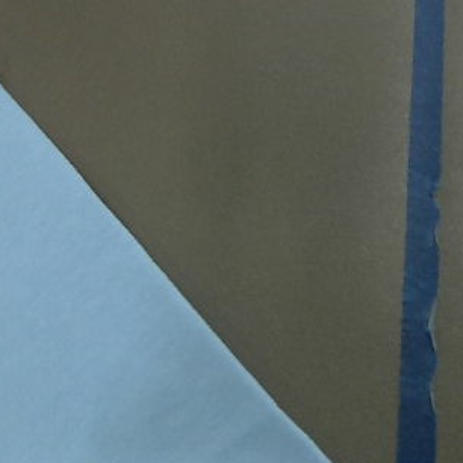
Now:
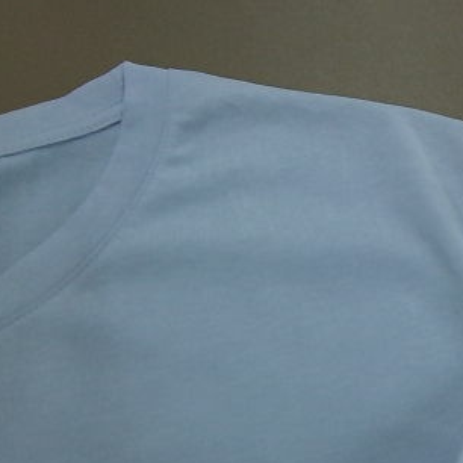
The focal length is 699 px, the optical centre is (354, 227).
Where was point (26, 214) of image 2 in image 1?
out of view
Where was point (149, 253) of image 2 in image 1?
out of view
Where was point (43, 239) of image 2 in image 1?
out of view
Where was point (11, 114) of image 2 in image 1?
out of view
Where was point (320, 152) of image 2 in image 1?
out of view
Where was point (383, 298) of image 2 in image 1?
out of view
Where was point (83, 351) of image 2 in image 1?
out of view
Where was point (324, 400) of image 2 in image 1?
out of view
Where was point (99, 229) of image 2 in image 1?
out of view
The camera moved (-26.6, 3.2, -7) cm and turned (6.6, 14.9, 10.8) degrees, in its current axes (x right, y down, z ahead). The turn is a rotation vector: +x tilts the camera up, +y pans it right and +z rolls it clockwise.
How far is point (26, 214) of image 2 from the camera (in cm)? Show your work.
In image 1: out of view, so can't triangulate
Estimated depth ≈ 25.4 cm
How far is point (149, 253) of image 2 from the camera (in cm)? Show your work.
In image 1: out of view, so can't triangulate
Estimated depth ≈ 24.9 cm
